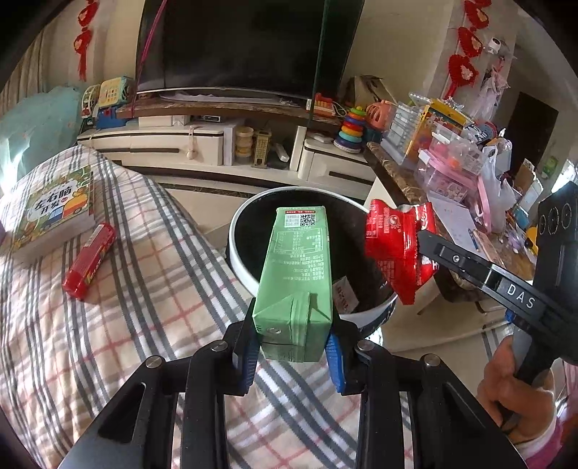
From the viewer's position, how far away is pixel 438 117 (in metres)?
0.50

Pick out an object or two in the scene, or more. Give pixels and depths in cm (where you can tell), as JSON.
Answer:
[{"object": "bin", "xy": [238, 259], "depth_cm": 19.6}, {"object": "checked cloth", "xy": [119, 306], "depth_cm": 16.0}, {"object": "television", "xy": [238, 47]}]

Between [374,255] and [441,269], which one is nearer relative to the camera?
[374,255]

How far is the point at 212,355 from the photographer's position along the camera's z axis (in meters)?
0.07

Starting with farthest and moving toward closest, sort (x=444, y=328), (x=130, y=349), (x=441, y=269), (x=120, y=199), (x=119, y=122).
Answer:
1. (x=119, y=122)
2. (x=444, y=328)
3. (x=441, y=269)
4. (x=120, y=199)
5. (x=130, y=349)

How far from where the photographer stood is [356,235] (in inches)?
12.78

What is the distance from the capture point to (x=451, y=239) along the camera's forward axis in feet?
1.40

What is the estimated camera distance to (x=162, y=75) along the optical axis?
2.797 feet

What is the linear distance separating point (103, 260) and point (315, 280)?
238 millimetres

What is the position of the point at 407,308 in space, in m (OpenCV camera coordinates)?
(0.361, 0.194, 0.618)

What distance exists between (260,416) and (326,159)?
109.9 cm

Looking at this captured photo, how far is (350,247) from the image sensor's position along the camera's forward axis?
1.110ft

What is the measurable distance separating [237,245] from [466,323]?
0.95 metres

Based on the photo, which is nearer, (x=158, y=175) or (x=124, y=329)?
(x=124, y=329)

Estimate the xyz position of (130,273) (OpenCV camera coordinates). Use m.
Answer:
(-0.166, 0.027, 0.186)

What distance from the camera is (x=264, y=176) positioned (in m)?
1.13

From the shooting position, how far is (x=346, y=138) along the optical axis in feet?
3.28

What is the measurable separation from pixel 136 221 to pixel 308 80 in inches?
44.17
